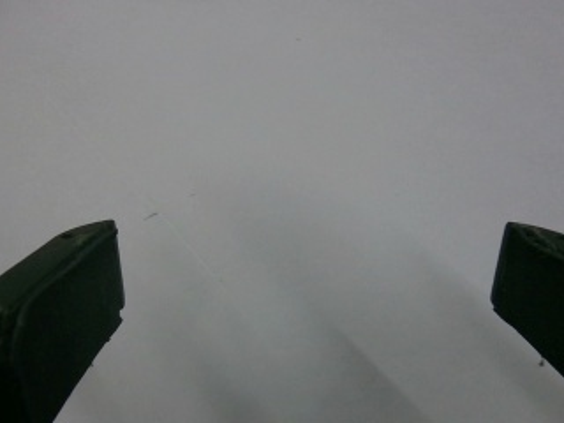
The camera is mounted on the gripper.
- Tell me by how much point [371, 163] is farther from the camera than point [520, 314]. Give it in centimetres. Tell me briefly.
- Around 9.8 centimetres deeper.
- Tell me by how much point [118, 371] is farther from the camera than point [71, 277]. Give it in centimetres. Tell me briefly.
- Around 5.8 centimetres deeper.
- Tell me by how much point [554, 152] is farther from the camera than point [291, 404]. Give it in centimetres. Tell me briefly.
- Around 7.0 centimetres deeper.
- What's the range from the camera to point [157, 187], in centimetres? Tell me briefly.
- 16.8 centimetres or so.
